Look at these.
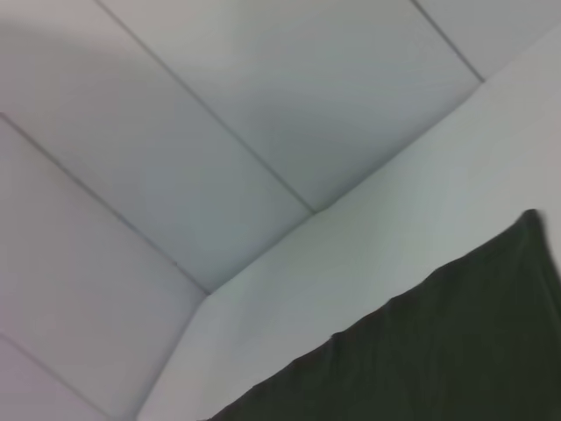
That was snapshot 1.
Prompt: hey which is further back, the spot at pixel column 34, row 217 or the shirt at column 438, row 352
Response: spot at pixel column 34, row 217

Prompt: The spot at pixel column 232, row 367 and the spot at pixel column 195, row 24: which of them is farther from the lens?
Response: spot at pixel column 195, row 24

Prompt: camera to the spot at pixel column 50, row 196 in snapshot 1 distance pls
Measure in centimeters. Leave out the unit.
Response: 115.8

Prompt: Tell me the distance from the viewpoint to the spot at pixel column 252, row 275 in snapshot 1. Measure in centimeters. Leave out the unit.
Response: 109.7

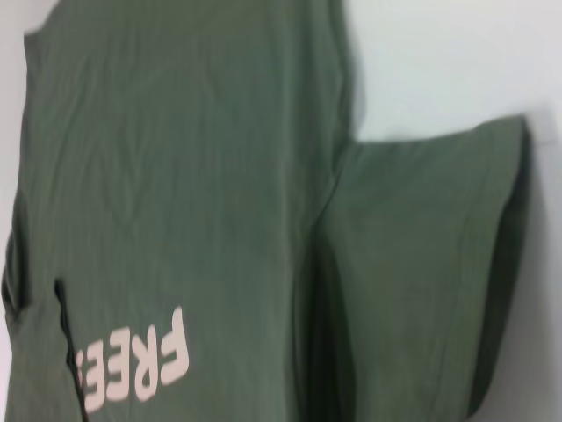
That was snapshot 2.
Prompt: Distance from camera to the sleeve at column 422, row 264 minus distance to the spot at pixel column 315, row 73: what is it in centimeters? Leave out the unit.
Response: -7.4

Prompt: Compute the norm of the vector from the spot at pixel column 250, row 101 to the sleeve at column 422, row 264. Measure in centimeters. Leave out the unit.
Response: 18.0

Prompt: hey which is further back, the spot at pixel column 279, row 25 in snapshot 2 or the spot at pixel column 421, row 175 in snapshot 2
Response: spot at pixel column 279, row 25 in snapshot 2

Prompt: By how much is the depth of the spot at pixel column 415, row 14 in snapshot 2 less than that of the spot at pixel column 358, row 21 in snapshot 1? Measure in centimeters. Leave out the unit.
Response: 56.9

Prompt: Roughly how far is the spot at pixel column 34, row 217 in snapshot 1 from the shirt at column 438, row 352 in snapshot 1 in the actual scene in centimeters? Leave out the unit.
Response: 93.0

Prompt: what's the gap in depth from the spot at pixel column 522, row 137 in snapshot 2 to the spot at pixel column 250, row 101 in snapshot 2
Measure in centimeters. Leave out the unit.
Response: 14.1

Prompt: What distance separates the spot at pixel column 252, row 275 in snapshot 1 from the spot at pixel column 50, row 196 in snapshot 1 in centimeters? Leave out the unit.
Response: 47.5

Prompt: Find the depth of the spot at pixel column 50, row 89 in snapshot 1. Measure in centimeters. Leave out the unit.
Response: 110.7

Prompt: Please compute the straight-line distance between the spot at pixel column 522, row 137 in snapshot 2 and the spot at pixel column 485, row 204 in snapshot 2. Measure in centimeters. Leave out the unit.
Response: 3.2

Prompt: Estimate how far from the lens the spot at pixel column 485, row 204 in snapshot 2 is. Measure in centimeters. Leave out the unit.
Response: 23.1

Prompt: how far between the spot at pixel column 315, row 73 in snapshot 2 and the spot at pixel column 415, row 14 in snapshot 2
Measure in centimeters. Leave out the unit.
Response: 6.8

